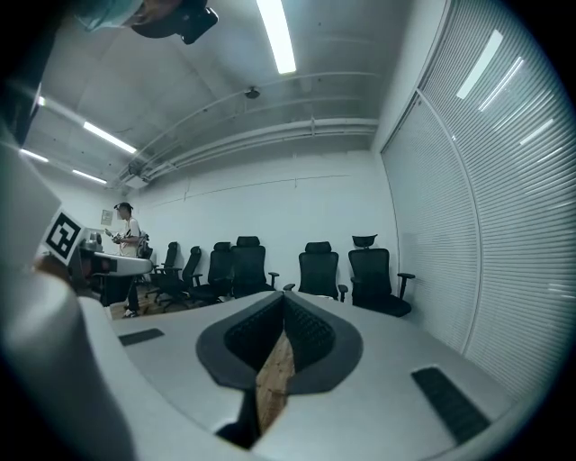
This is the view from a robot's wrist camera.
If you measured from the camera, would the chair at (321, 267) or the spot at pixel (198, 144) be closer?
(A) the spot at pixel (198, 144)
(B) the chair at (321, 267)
B
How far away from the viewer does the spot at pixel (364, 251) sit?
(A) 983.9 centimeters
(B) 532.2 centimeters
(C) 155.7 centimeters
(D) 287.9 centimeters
C
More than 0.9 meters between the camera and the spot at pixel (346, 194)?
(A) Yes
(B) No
A
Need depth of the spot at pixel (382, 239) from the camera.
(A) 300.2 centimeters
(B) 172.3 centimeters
B
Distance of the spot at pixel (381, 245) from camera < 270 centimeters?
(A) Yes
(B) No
A
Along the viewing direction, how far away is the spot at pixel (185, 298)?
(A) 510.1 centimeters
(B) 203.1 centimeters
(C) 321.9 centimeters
B
